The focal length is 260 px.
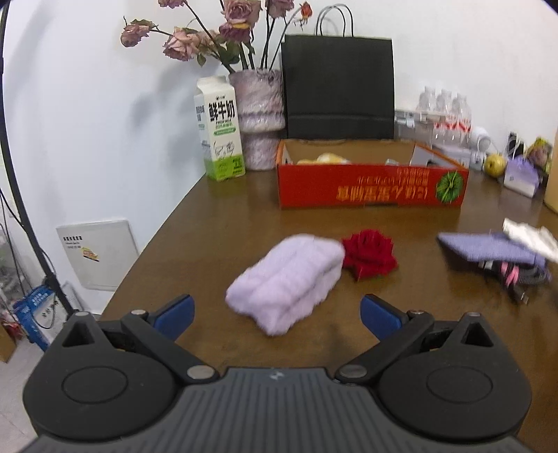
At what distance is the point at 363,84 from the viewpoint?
0.499 m

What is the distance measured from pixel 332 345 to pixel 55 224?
1.174 metres

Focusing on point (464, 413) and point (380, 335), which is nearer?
point (464, 413)

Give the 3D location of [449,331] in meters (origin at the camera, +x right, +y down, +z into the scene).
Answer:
(0.066, 0.038, 0.078)

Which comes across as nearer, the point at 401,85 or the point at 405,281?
the point at 405,281

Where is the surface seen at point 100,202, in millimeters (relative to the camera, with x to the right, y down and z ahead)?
(-627, -104, 767)

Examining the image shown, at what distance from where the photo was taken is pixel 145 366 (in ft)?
0.185

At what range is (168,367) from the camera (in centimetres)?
6.1

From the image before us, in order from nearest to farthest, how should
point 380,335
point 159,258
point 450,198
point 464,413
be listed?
point 464,413, point 380,335, point 159,258, point 450,198

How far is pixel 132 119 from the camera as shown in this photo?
0.636 metres

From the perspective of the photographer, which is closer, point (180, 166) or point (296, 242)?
point (296, 242)

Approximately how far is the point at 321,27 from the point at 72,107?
0.818m

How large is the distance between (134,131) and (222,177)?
0.371 m

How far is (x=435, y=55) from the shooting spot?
0.523 m

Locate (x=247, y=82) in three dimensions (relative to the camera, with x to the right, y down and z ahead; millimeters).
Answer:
(-64, -324, 492)

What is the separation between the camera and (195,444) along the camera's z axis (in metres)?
0.035

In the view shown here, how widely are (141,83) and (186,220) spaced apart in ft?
1.699

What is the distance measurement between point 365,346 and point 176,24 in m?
0.813

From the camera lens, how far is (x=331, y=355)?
17.2cm

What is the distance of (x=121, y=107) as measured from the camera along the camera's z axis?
0.615 m

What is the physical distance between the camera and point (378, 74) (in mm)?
480

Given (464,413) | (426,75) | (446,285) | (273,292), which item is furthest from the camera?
(426,75)

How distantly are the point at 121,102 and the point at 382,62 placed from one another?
721 mm
